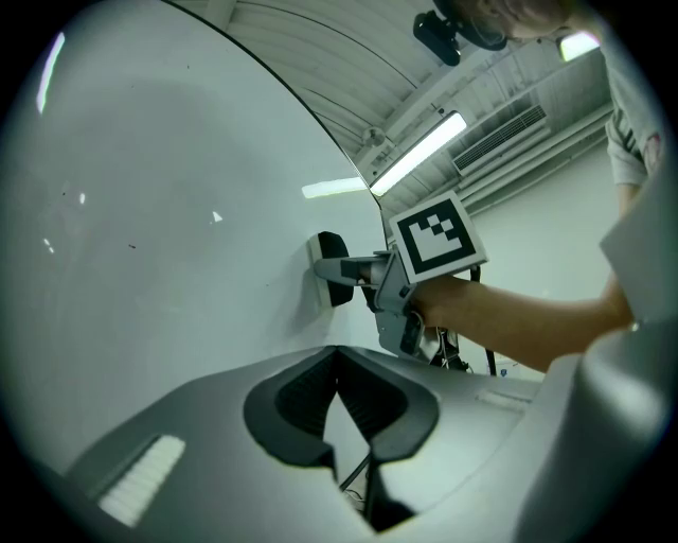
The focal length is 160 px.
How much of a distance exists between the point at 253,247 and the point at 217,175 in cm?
8.7

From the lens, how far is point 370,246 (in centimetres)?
45.7

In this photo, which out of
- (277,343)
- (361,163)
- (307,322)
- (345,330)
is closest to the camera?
(277,343)

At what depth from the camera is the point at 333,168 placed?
0.35 meters

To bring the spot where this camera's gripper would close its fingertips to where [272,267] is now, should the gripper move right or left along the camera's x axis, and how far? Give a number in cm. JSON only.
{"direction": "left", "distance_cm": 8.2}

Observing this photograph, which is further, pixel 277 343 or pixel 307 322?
pixel 307 322

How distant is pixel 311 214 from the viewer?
0.827ft

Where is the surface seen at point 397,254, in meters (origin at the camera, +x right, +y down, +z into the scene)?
(0.052, -0.015, 0.135)

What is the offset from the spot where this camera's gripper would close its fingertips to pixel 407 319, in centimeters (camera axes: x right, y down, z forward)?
(5.9, -0.6, 3.6)

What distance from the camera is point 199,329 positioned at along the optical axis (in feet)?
0.33

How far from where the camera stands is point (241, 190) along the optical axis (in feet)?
0.49

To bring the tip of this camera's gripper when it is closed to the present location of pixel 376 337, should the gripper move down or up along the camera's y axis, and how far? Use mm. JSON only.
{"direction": "down", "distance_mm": 115}

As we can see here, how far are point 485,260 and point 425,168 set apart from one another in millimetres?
1908

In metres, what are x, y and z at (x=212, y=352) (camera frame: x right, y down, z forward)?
(-0.104, 0.068, 0.104)

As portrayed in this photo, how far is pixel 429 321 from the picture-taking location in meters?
0.14

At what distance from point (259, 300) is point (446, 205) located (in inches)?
7.62

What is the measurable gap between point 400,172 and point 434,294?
153.1 cm

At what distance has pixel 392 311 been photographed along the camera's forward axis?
143 mm

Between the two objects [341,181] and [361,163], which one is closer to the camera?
[341,181]

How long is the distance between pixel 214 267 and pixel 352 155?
170.9 cm

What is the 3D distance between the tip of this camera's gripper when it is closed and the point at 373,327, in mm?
287

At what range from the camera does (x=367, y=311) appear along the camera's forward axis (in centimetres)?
36.1

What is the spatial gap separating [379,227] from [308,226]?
1.391ft

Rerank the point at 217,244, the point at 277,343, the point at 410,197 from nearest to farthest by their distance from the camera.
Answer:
the point at 217,244
the point at 277,343
the point at 410,197

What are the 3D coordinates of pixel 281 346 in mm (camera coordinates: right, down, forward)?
(-63, 84, 163)

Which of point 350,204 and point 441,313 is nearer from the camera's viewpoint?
point 441,313

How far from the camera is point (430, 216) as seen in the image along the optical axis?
11.8cm
